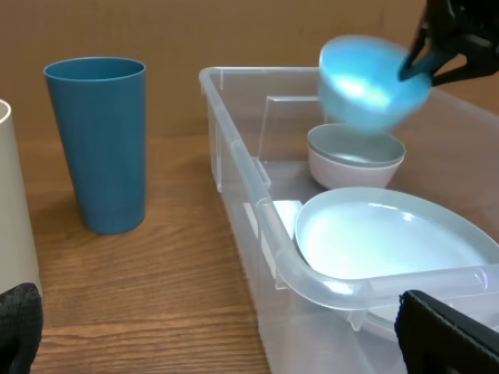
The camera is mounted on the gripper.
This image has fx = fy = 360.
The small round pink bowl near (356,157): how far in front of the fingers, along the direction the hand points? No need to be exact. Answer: about 34 cm
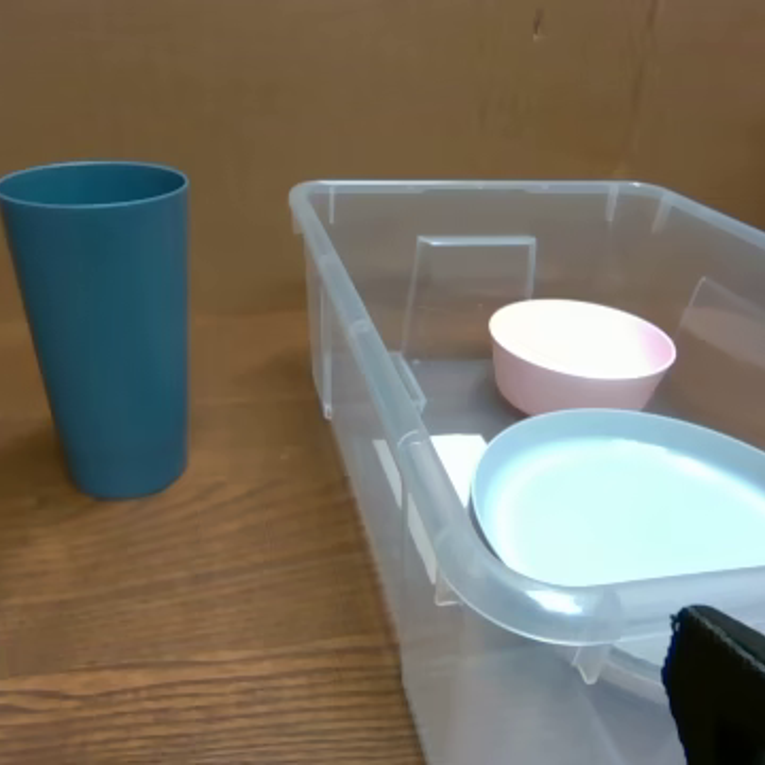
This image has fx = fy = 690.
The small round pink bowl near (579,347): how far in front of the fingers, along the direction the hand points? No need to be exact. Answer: about 37 cm
